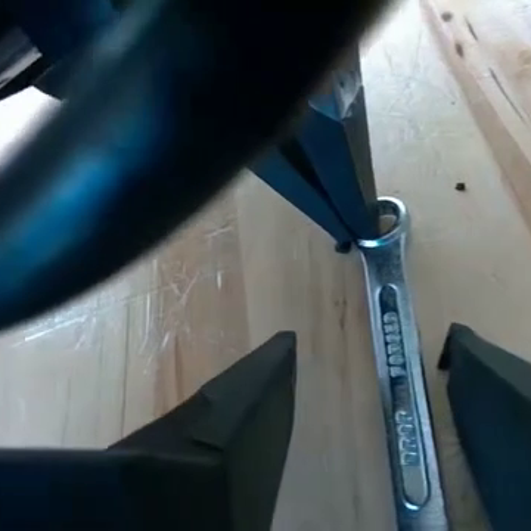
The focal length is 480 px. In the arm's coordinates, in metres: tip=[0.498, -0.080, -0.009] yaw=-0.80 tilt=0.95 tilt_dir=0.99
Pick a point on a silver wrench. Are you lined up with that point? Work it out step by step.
Silver wrench: pixel (398, 387)
Going straight down, the gripper lands at: (379, 352)
Offset right in the image ≈ 0.005 m
Offset up in the image ≈ -0.011 m
Image right, in the arm's axes = (cos(yaw), sin(yaw)) = (cos(-0.80), sin(-0.80)) = (0.697, -0.717)
Image up, in the arm's axes = (-sin(yaw), cos(yaw)) = (0.717, 0.697)
Move = offset right · image right + offset up · image up = 0.005 · (0.697, -0.717) + (-0.011) · (0.717, 0.697) = (-0.004, -0.011) m
Target = tip + move = (0.498, -0.080) + (-0.004, -0.011) = (0.494, -0.091) m
Length of the move = √((-0.004)² + (-0.011)²) = 0.012 m
Lined up (within 0.02 m)? 0.012 < 0.02, so yes
